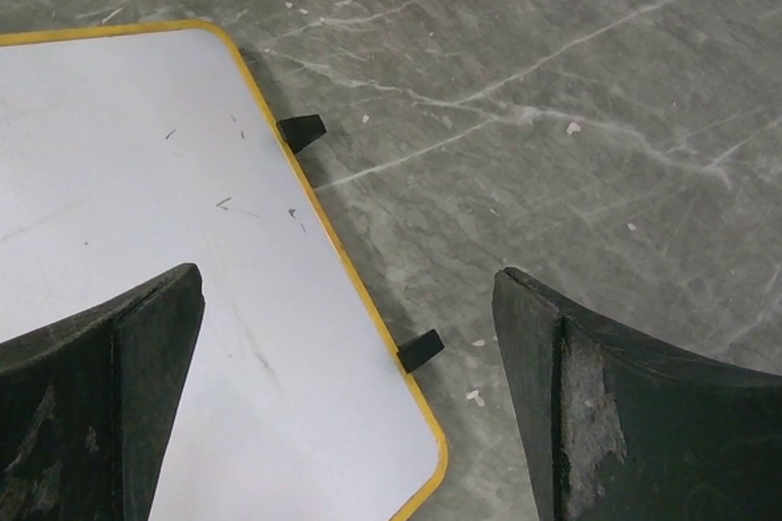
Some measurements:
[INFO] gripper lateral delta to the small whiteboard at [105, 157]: Left 0.123 meters.
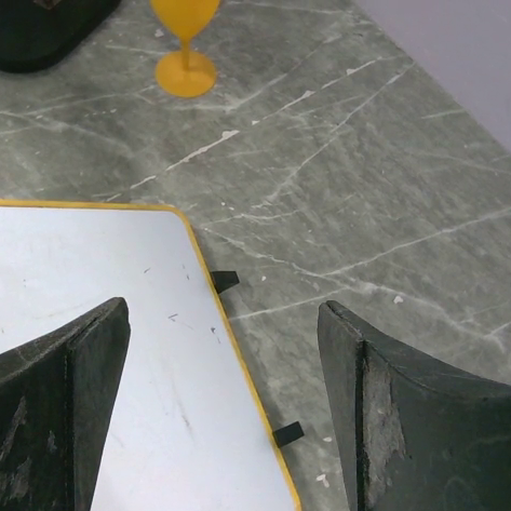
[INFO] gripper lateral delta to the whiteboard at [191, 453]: Left 0.031 meters.
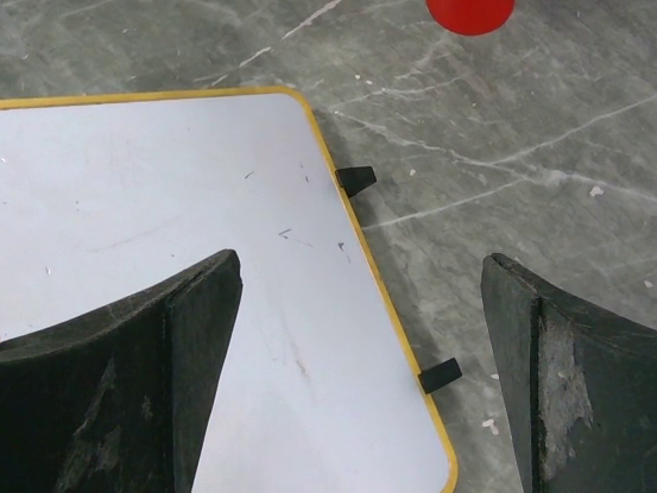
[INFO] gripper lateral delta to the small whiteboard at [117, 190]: Left 0.145 meters.
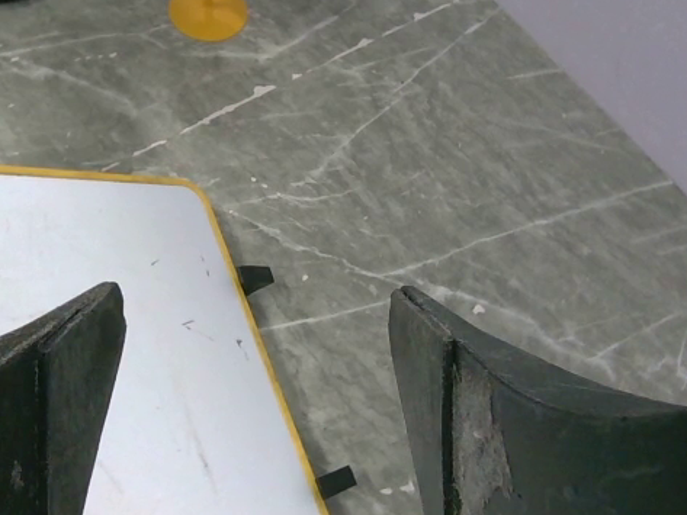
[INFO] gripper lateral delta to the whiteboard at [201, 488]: Left 0.039 meters.
